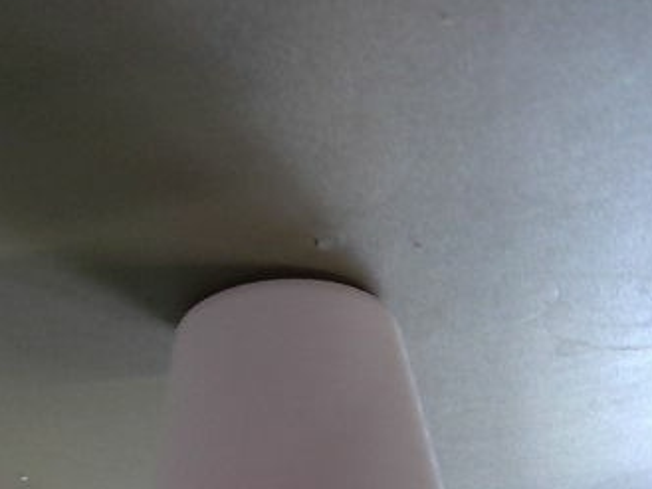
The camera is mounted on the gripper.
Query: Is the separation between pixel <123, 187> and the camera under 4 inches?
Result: Nope.
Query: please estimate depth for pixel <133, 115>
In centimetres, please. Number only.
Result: 16.4
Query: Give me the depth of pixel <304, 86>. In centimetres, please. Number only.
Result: 16.0
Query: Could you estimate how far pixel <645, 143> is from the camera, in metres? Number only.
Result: 0.182
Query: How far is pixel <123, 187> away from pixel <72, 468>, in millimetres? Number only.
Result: 203
